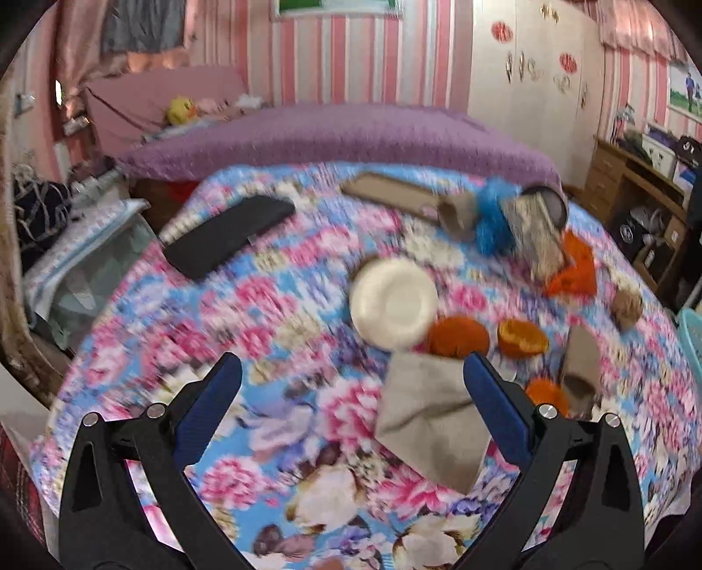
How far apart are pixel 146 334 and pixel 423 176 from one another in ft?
1.360

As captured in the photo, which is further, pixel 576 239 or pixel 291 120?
pixel 291 120

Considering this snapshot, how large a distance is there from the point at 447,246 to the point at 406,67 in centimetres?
281.7

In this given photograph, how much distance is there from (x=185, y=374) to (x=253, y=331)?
6.1 cm

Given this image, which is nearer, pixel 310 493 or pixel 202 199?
pixel 310 493

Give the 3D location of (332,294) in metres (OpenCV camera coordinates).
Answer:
(-0.015, 0.013, 0.221)

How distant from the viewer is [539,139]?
1.841 meters

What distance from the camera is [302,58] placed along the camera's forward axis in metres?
2.074

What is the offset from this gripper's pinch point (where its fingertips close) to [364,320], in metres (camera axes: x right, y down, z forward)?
(0.009, -0.009, 0.034)

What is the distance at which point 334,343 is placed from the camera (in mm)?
184

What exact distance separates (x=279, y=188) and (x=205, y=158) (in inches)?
32.23

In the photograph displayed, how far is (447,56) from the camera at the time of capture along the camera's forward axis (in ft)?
6.362

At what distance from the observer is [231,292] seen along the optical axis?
0.216 meters

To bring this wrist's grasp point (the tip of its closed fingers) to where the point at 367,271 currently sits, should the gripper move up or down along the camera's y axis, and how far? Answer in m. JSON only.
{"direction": "up", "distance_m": 0.040}

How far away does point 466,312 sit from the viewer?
0.206m

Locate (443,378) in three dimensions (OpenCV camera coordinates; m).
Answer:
(0.052, 0.056, 0.138)

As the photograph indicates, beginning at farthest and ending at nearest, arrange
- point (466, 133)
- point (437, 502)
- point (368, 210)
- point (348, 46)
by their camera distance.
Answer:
1. point (348, 46)
2. point (466, 133)
3. point (368, 210)
4. point (437, 502)

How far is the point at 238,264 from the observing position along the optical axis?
244 mm

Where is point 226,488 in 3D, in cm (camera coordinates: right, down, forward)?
(-6.6, 11.2, 10.1)

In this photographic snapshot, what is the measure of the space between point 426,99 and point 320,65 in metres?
1.159

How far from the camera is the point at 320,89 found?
2310 mm

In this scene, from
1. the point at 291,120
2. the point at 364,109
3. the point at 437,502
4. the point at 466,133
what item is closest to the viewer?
the point at 437,502

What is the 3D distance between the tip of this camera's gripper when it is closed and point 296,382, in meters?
0.053

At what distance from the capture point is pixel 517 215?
0.765 feet

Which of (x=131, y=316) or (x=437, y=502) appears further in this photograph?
(x=131, y=316)

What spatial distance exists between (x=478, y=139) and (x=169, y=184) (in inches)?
53.19

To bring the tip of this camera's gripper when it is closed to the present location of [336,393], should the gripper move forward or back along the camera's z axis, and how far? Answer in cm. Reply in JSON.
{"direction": "forward", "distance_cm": 2.4}
